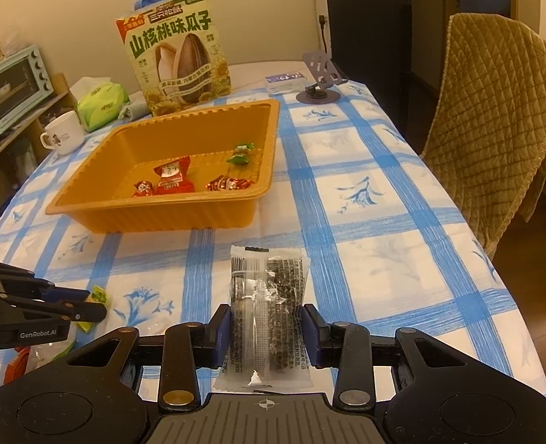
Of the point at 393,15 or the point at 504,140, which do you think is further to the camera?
the point at 393,15

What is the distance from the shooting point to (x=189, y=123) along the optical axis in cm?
41.7

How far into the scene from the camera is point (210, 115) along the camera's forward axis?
1.341 ft

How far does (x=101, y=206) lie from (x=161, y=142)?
7.68 inches

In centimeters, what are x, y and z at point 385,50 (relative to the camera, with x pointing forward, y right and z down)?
(85.4, 38.3, -58.8)

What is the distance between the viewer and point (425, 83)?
7.970 feet

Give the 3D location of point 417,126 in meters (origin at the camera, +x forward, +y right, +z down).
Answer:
(1.968, 1.065, -0.714)

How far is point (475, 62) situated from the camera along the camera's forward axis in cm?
56.5

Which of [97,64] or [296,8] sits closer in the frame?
[296,8]

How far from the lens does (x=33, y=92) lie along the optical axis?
0.977 metres

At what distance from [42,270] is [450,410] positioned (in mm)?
432

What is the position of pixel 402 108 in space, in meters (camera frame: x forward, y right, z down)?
(0.992, 0.482, -0.428)

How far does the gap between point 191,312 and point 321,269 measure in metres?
0.121

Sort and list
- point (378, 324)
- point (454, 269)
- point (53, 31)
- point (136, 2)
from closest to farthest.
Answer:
point (378, 324)
point (454, 269)
point (136, 2)
point (53, 31)

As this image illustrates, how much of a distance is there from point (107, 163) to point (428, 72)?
291.6 centimetres

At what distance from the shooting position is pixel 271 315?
0.135m

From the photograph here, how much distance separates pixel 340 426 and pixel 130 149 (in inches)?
19.21

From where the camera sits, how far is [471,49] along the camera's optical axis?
56.4cm

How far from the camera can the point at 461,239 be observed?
264 millimetres

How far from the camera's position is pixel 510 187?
55.0cm

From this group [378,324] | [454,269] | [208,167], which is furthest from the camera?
[208,167]

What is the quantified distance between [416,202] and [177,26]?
0.536 meters
